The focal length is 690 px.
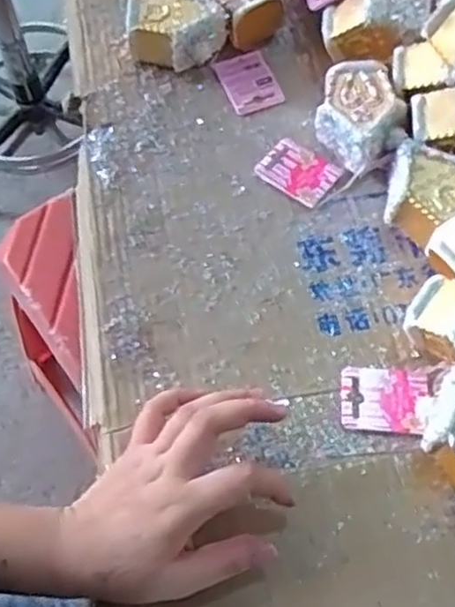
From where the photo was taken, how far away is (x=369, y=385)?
498 millimetres

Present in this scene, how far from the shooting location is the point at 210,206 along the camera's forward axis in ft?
1.855

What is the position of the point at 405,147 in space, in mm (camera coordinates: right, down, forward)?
(136, -120, 536)

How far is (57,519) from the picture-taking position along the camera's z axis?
428mm

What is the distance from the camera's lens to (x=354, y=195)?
1.882 ft

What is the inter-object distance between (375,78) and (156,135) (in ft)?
0.614

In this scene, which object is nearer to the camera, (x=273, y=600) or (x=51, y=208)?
(x=273, y=600)

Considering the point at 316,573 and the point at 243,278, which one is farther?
the point at 243,278

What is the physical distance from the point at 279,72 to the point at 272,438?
0.343 m

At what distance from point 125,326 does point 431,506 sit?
0.807ft

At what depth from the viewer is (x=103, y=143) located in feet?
1.929

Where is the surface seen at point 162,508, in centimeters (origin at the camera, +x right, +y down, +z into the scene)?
(-3.8, 12.0, 40.6)

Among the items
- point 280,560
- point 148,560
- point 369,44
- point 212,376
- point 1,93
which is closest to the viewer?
point 148,560

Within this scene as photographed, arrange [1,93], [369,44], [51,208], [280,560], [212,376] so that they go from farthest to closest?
[1,93] → [51,208] → [369,44] → [212,376] → [280,560]

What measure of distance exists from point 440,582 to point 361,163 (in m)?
0.309

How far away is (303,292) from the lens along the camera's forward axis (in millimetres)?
533

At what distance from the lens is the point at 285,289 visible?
53.4 cm

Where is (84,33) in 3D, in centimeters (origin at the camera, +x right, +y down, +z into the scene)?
(-13.3, -25.0, 63.7)

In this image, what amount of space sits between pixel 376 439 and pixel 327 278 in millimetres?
129

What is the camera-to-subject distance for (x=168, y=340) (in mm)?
512

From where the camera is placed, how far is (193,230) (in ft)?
1.814

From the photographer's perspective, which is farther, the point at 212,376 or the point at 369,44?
the point at 369,44

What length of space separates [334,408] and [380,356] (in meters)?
0.053
